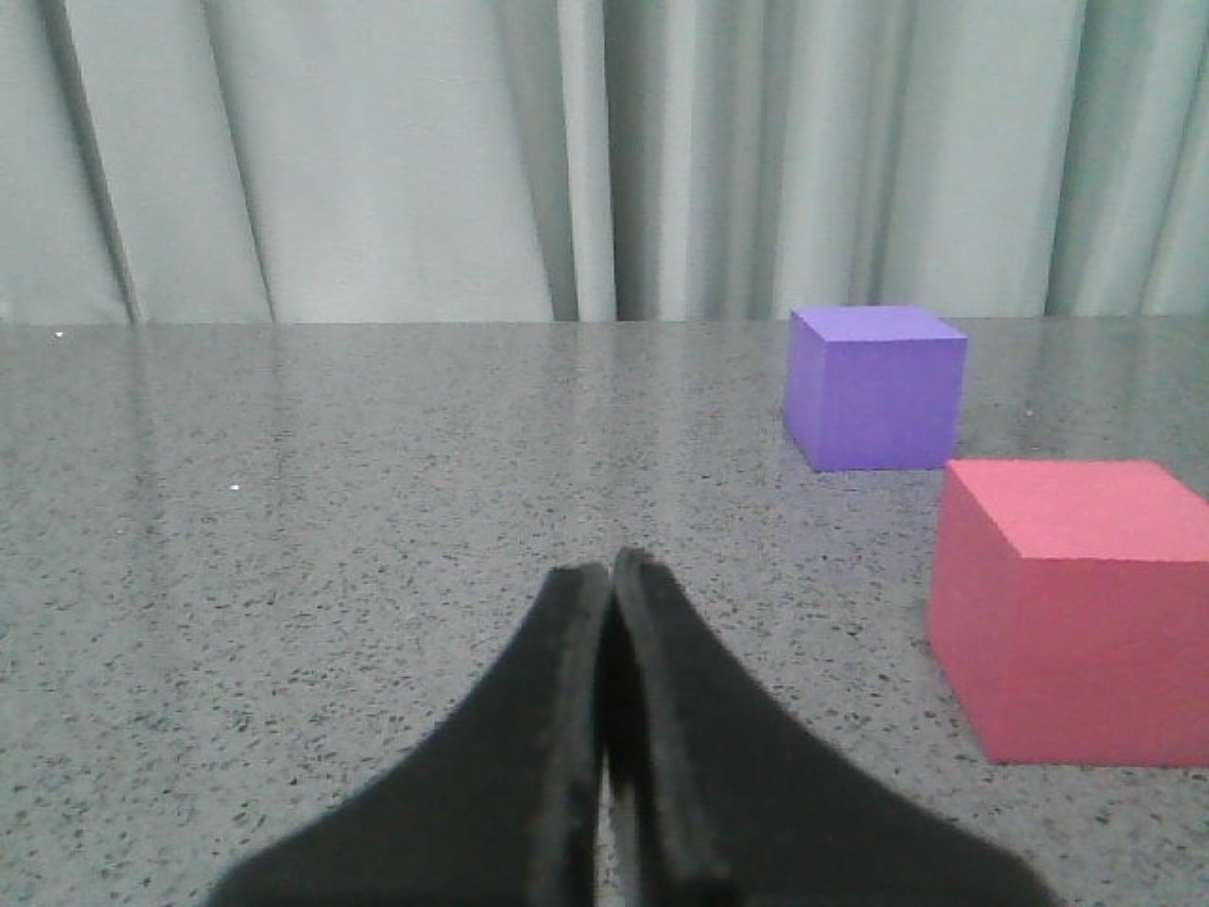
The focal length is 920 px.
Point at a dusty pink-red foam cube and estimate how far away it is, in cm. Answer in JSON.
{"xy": [1077, 605], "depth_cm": 21.9}
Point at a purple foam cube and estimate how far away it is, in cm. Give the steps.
Position in the image: (873, 384)
Endpoints: (786, 389), (962, 389)
Apparent span = 962 - 786 = 176 px
True span ≈ 8.1 cm
Depth = focal length × true span / apparent span = 920 × 8.1 / 176 = 42.3 cm
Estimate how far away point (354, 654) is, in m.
0.28
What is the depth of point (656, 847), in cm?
6.9
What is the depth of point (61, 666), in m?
0.28
